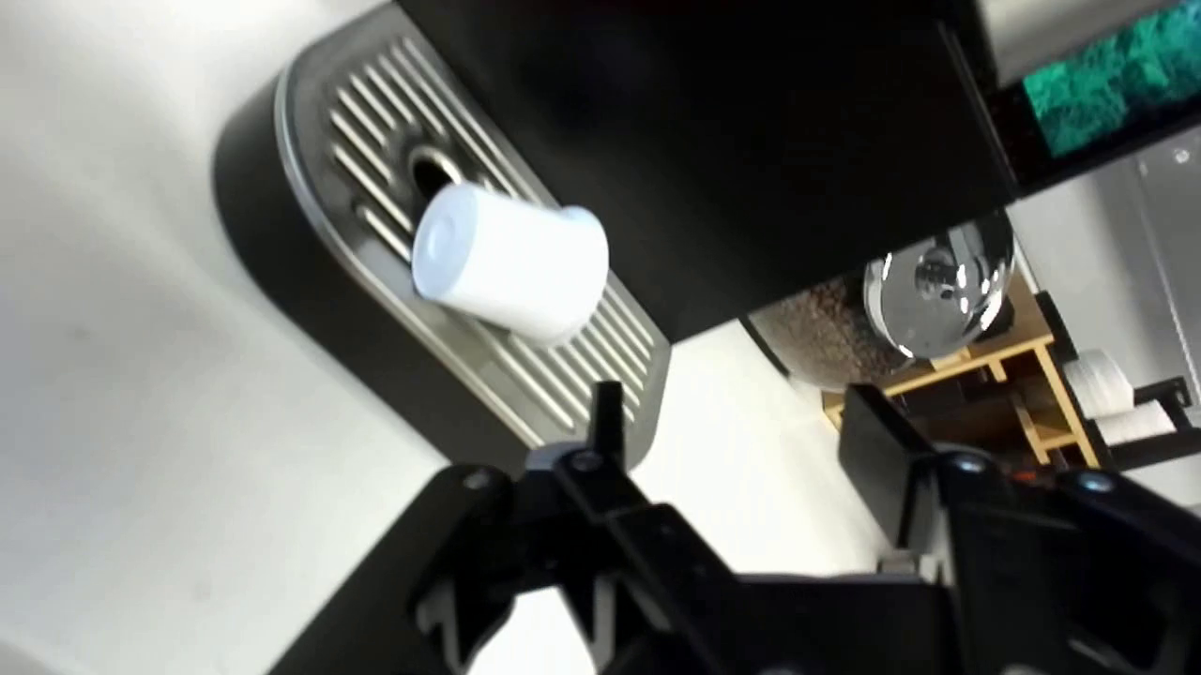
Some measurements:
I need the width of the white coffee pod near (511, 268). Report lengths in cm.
4.2 cm
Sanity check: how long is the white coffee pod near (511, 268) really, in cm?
6.4 cm
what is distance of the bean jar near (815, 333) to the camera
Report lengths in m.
0.556 m
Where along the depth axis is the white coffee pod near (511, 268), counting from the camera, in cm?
21.5 cm
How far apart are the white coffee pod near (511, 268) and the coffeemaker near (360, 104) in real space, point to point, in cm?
7.6 cm
